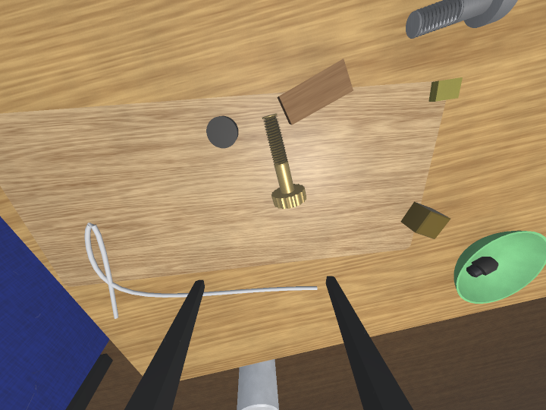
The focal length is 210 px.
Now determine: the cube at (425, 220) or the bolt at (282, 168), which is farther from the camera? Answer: The cube is deeper.
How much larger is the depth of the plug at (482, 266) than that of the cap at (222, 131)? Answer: by 4.0 in
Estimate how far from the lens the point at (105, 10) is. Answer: Roughly 7.0 in from the viewpoint.
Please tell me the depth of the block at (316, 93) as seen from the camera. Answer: The depth is 7.8 in.
